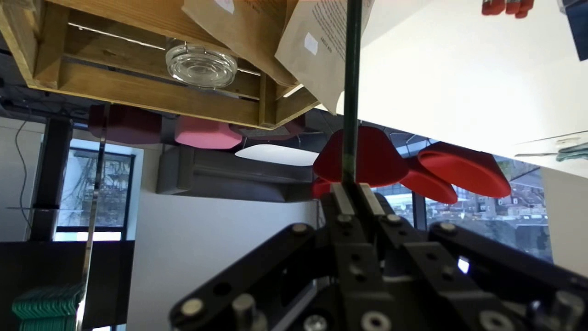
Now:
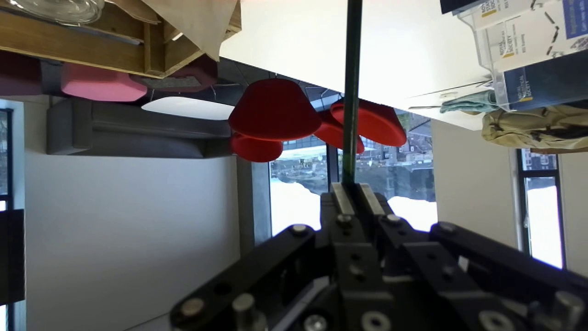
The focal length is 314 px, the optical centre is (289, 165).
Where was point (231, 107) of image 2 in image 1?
[316, 154]
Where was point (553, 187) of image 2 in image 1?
out of view
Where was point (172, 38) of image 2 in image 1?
[284, 96]
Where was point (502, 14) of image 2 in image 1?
out of view
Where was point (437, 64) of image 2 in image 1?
[552, 108]
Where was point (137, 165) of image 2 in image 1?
[226, 206]
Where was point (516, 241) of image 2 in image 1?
out of view
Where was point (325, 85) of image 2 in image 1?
[418, 132]
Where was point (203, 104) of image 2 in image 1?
[289, 151]
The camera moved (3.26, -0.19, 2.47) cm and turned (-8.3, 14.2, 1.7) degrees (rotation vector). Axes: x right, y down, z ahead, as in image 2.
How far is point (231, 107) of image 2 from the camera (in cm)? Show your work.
In image 1: (316, 154)
Lens distortion: small
Corrected for the turn = (316, 154) rotated by (8.3, -14.2, -1.7) degrees = (236, 108)
Parallax in x = 236 - 231 = 5 px, too small to triangulate
Depth ~ 324.9 cm
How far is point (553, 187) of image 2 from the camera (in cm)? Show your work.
In image 1: out of view, so can't triangulate
Depth ~ 293.1 cm
